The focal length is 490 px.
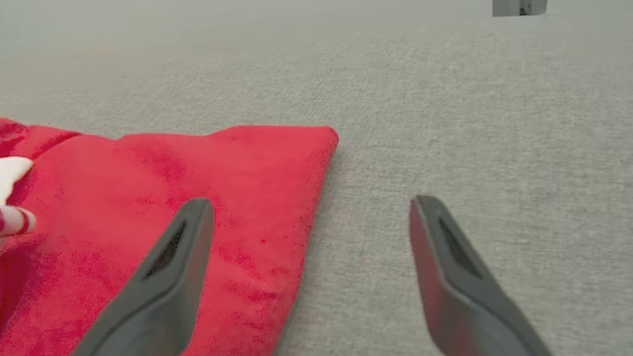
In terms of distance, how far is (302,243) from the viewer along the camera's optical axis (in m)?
0.186

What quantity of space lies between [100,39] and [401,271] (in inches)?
33.13

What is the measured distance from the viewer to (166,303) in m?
0.078

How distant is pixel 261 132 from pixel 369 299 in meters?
0.100

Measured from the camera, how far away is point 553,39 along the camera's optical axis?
312 millimetres

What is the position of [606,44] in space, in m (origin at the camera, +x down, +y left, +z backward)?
(-0.081, -0.174, -0.293)

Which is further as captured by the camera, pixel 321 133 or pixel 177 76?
pixel 177 76

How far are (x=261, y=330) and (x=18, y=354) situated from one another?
8.1cm

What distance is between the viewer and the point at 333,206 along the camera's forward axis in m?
0.218

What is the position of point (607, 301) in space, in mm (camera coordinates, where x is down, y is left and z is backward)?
(40, -94, -159)

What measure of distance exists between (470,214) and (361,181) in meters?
0.052

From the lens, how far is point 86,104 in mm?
371

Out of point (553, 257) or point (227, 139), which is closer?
point (553, 257)

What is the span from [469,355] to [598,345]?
98 mm

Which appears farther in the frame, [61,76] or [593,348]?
[61,76]

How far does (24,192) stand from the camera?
0.229 metres

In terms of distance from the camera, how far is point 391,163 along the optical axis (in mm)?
233

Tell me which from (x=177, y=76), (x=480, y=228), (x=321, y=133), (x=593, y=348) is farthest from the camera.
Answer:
(x=177, y=76)

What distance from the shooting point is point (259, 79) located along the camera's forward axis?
341 mm

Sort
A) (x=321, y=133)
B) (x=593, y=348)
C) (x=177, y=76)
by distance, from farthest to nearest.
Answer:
(x=177, y=76)
(x=321, y=133)
(x=593, y=348)

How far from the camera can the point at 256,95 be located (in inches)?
12.55

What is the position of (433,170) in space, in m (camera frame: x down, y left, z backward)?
(-0.004, -0.053, -0.224)

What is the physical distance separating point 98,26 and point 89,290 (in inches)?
31.55
